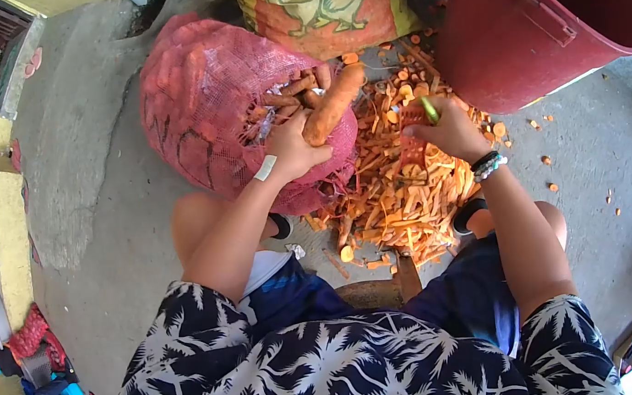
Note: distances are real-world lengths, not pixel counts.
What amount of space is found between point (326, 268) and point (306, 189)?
26.8 centimetres

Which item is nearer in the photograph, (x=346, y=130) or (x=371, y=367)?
(x=371, y=367)

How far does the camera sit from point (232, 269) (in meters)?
0.336

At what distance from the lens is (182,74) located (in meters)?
0.599

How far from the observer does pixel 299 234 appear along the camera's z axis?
2.737 feet

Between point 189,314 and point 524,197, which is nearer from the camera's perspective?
point 189,314

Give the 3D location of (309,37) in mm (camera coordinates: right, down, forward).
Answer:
(-23, -416, 648)

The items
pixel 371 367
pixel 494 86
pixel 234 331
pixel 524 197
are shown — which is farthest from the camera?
pixel 494 86

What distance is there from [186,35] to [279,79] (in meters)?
0.298

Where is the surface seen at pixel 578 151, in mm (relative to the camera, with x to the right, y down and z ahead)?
(903, -142, 644)

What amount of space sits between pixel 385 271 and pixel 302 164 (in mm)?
532

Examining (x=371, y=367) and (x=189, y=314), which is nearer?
(x=371, y=367)

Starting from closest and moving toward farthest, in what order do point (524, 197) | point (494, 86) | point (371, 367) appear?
1. point (371, 367)
2. point (524, 197)
3. point (494, 86)

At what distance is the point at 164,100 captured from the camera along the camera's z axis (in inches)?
24.62

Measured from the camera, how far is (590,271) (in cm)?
62.9

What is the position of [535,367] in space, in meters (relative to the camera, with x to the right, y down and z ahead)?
(0.199, 0.167, 0.166)

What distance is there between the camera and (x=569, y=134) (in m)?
0.654

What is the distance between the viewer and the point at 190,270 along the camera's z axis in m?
0.331

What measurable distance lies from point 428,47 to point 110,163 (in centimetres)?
135.9

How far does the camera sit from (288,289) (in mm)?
407

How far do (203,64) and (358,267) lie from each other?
689 millimetres

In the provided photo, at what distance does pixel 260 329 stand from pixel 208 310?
0.425 feet

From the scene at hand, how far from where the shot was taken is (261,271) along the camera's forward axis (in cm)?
40.1
